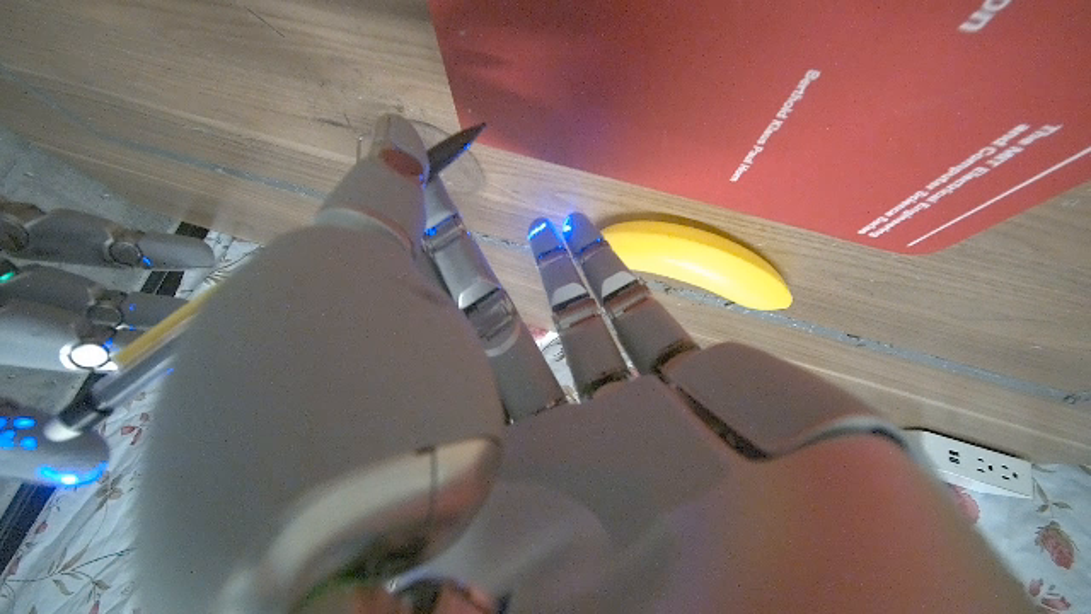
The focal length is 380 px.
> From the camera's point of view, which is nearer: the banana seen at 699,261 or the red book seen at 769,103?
the red book
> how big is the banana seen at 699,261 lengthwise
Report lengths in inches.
5.5 in
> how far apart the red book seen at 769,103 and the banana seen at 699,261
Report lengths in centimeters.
13.6 cm
